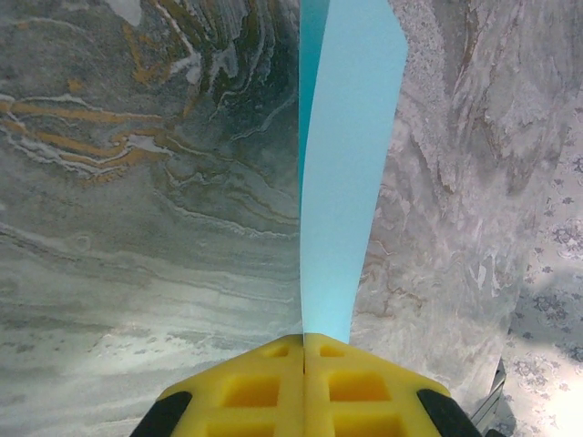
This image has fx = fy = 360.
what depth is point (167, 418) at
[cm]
Approximately 5.6 centimetres.
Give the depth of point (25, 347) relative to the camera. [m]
Approximately 0.079 metres.
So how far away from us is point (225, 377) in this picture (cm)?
Approximately 6.9 centimetres.
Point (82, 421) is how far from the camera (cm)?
Approximately 9.2 centimetres.
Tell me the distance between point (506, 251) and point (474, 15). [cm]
Approximately 27.7 centimetres.
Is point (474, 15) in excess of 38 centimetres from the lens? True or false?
False.
